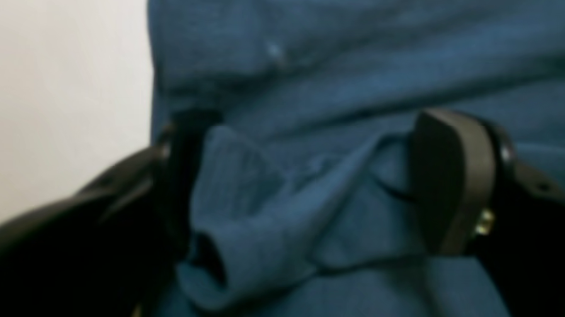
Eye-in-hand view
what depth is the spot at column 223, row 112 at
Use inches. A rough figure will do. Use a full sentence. From the lens, the spot at column 223, row 112 is about 4 inches away.
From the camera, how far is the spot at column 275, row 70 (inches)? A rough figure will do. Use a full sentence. From the viewpoint of this photo, the spot at column 275, row 70 is 4 inches away.
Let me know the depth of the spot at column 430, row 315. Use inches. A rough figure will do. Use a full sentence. The depth of the spot at column 430, row 315 is 4 inches.
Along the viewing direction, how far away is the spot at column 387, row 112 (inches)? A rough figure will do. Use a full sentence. Looking through the camera, the spot at column 387, row 112 is about 4 inches away.
